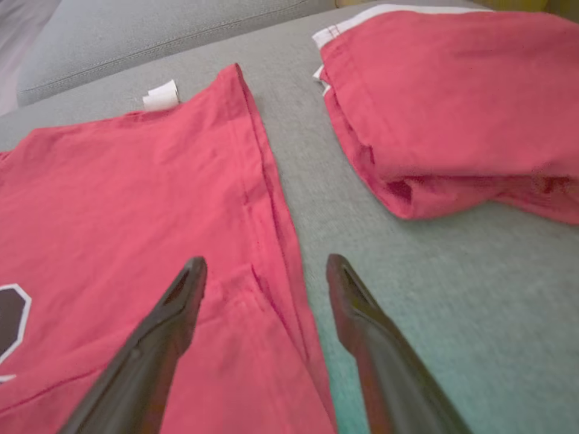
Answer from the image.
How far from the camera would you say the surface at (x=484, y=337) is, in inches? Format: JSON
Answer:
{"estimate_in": 4.9}
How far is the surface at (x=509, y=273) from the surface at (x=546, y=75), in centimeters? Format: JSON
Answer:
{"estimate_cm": 10.8}
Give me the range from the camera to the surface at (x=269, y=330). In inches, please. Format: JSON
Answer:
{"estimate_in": 4.8}
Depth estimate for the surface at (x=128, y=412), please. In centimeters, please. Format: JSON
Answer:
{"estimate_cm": 5.6}
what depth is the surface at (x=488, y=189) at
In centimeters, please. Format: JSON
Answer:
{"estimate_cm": 14.6}
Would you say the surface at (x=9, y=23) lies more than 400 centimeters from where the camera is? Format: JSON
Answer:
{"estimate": false}
